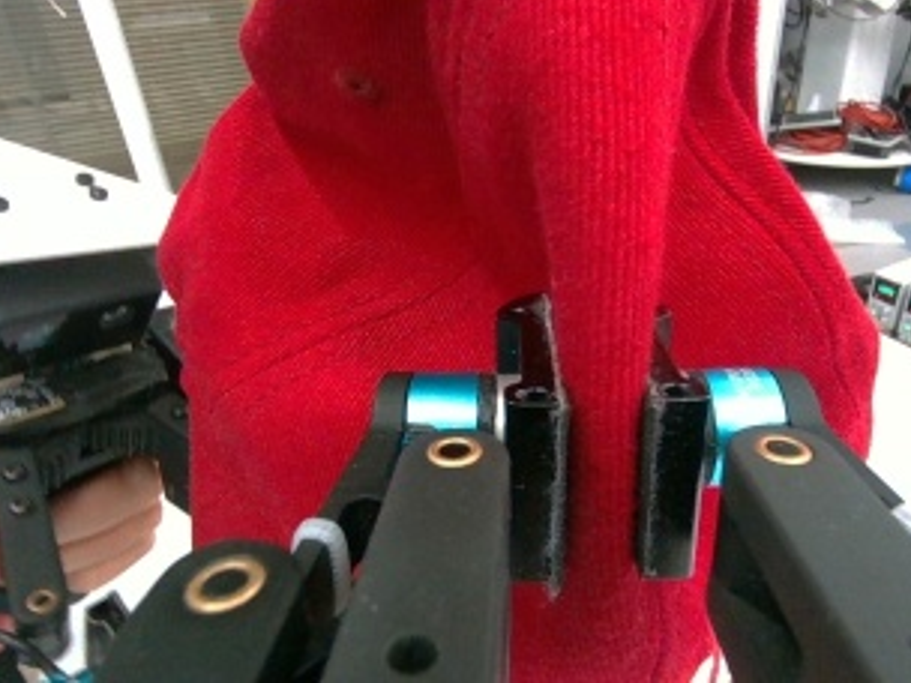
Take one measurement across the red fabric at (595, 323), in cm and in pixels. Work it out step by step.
Real span: about 14.2 cm
Endpoints: (178, 323), (870, 323)
Apparent span = 870 - 178 = 692 px
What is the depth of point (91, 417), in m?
0.17
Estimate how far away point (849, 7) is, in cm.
251.5
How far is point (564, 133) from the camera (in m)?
0.08
